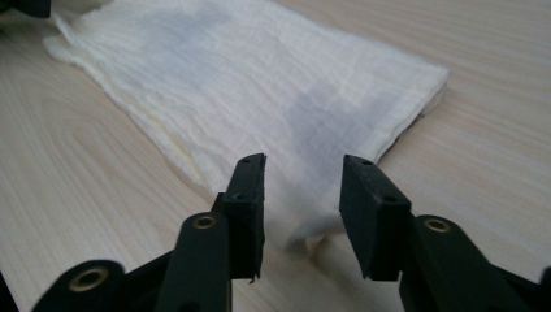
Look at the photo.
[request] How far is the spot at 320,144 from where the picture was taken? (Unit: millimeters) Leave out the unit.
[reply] 160
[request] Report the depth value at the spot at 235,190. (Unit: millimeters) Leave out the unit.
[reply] 77
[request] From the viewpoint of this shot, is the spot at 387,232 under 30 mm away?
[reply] No
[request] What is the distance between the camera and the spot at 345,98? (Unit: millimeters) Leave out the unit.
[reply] 176
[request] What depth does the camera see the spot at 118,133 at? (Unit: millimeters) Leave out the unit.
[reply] 186
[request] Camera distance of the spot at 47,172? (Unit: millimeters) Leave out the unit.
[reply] 177
